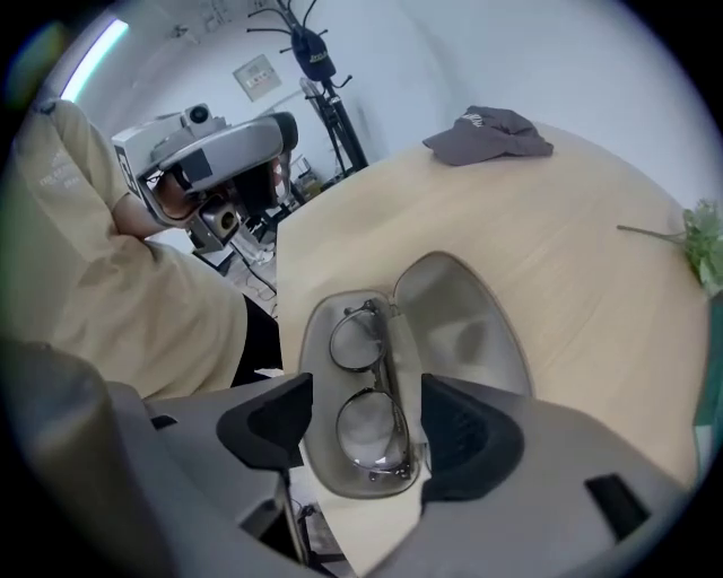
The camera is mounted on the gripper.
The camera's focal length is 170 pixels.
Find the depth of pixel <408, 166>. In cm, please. 34.1 centimetres
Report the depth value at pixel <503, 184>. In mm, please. 211 millimetres
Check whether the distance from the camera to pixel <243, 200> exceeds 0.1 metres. Yes
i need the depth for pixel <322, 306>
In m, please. 0.212 metres
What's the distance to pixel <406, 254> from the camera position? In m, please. 0.216 metres
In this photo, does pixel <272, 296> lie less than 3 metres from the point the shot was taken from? Yes
